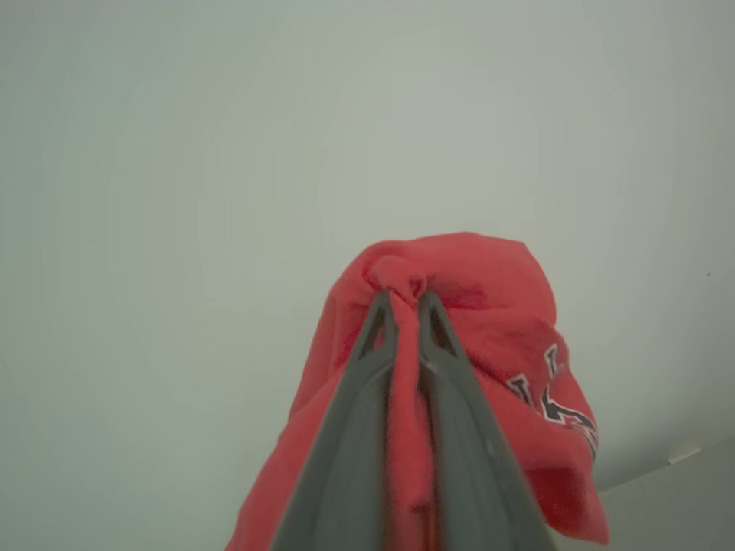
Prompt: Not the pixel distance, the real one: how far is the surface at (625, 164) from the surface at (12, 201)?
Response: 28.0 inches

Prompt: Depth of the surface at (28, 413) from the viewer?
Response: 14.9 inches

Prompt: Which would the camera see as farther away: the surface at (12, 201) or the surface at (699, 263)?
Response: the surface at (699, 263)

Prompt: How big is the depth gap between the surface at (625, 164) and the surface at (244, 366)?
Response: 2.7 inches

Prompt: Could you work out the distance between the surface at (28, 413) and the surface at (699, 263)?
Response: 37.1 inches

Prompt: From this vantage point, how far off is the surface at (24, 154)?
Response: 13.4 inches

Prompt: how far away is the surface at (705, 60) from the camera in this shot
Response: 19.0 inches

Prompt: What's the as-the-crow-flies distance from the surface at (705, 60) to the surface at (24, 154)?
Response: 32.8 inches

